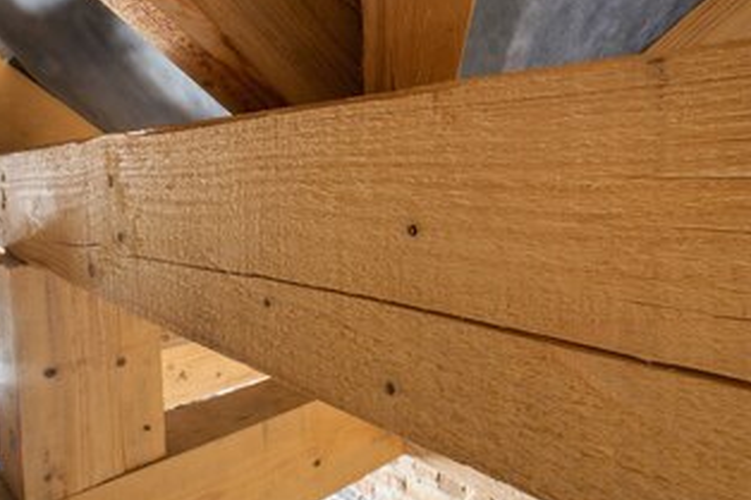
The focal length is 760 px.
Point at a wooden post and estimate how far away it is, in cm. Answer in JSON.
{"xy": [70, 386], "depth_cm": 85.9}
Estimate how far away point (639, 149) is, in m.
0.339
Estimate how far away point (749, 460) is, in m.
0.325
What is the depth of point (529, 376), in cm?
38.1
